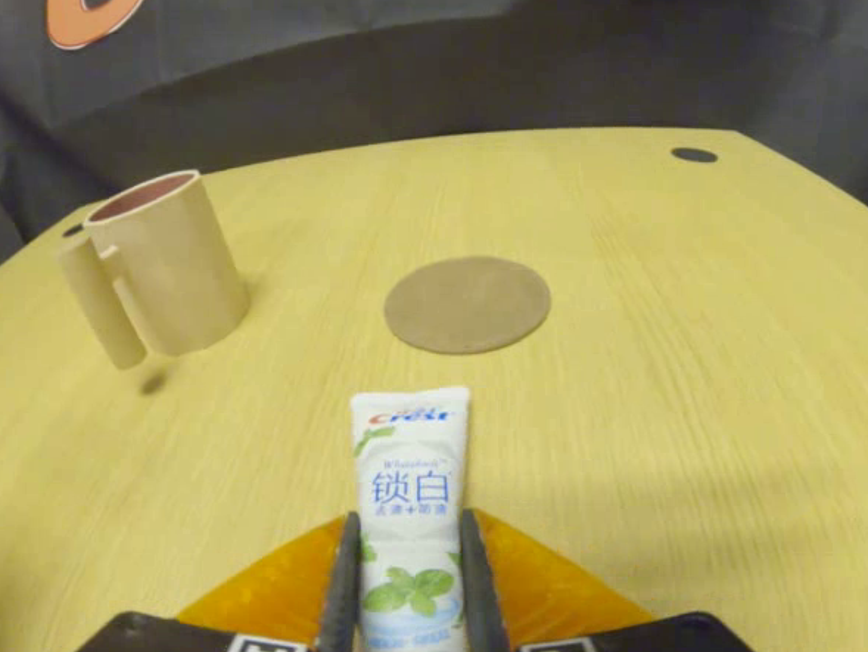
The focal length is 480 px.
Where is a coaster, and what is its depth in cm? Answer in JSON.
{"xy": [464, 307], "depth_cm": 26.2}
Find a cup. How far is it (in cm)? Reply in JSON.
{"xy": [156, 285], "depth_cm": 22.7}
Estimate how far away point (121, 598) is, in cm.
12.7
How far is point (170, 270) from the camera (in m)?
0.227
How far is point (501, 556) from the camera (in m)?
0.112
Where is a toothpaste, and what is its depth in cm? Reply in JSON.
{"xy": [406, 612], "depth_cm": 10.6}
